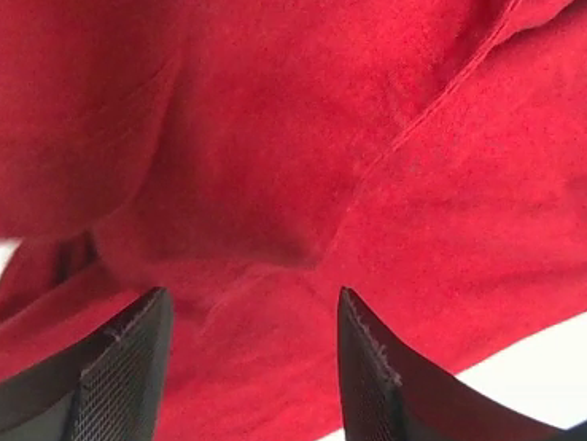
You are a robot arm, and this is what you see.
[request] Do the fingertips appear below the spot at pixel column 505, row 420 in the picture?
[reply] no
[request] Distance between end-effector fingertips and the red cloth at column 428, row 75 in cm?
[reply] about 8.1 cm
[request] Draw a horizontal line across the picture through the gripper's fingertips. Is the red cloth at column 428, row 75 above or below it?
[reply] above
